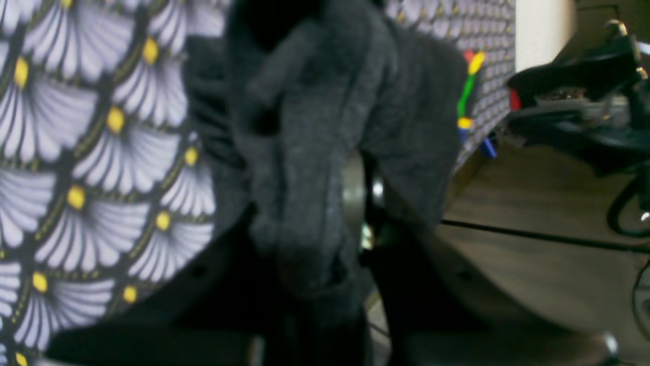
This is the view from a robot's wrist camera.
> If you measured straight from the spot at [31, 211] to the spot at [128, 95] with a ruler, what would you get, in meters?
Approximately 0.05 metres.
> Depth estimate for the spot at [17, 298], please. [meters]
Approximately 0.08 metres.
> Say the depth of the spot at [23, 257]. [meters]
Approximately 0.08 metres.
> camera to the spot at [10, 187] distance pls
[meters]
Approximately 0.08 metres.
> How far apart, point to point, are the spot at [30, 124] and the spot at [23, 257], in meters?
Approximately 0.04 metres.
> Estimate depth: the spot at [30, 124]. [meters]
Approximately 0.08 metres.
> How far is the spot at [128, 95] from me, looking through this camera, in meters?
Approximately 0.10 metres.
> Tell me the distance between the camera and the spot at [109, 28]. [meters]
Approximately 0.09 metres.
